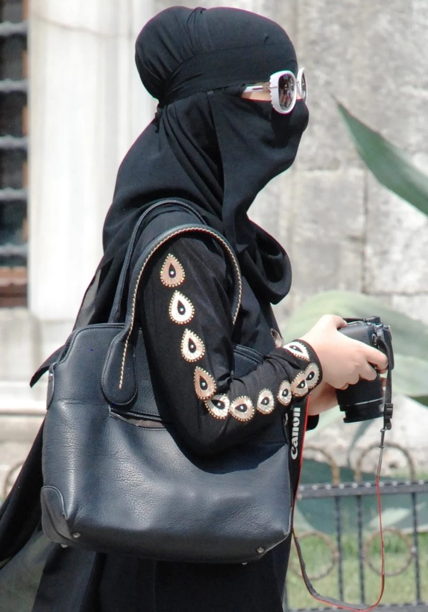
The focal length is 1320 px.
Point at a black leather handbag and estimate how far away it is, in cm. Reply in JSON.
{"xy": [146, 452], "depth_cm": 179.6}
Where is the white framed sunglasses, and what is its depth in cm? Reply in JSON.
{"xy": [284, 89], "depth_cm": 195.8}
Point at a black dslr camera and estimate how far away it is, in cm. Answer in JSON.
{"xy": [365, 390], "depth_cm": 204.9}
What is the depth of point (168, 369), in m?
1.790
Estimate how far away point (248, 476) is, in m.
1.825
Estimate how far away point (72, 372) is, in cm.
179.9
